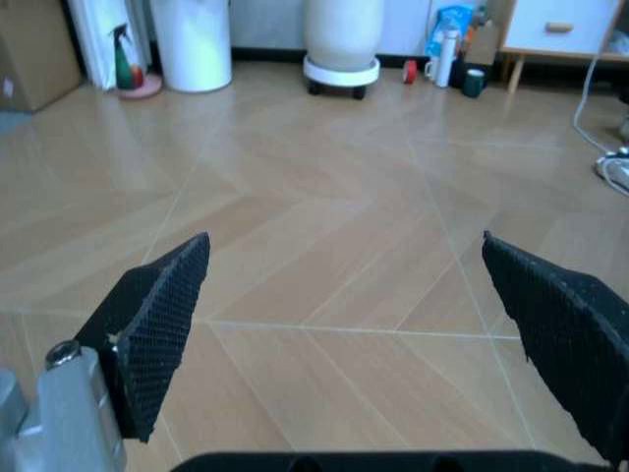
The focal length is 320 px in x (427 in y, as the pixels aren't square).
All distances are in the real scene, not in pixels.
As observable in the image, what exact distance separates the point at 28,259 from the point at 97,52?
1016 mm

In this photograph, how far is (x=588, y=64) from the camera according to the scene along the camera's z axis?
1.865 meters

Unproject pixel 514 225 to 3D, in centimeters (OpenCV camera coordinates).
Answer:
(60.7, -2.9, 94.4)

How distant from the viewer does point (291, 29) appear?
75.08 inches

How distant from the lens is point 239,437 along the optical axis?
20.78 inches

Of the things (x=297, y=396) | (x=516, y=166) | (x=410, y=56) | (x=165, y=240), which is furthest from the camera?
(x=410, y=56)

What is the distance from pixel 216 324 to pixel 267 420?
0.664ft

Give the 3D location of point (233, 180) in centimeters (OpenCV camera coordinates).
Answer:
(-25.9, -14.4, 105.3)

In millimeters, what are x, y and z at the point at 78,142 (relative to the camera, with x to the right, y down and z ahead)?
(-887, -274, 1193)

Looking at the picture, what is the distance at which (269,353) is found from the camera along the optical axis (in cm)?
63.4

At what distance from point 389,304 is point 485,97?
4.490ft

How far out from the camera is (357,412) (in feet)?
1.849

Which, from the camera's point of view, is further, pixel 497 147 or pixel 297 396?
pixel 497 147

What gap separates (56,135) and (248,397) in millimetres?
1204

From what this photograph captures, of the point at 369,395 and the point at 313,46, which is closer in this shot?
the point at 369,395

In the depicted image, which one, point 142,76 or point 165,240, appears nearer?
point 165,240

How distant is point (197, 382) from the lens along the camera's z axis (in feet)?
1.932

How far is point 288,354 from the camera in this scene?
24.93 inches

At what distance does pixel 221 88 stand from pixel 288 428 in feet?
4.648

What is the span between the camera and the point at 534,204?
3.351ft

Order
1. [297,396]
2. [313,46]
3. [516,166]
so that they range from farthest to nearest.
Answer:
1. [313,46]
2. [516,166]
3. [297,396]

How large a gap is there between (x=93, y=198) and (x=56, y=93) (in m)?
0.804

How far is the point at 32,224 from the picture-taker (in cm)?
86.8
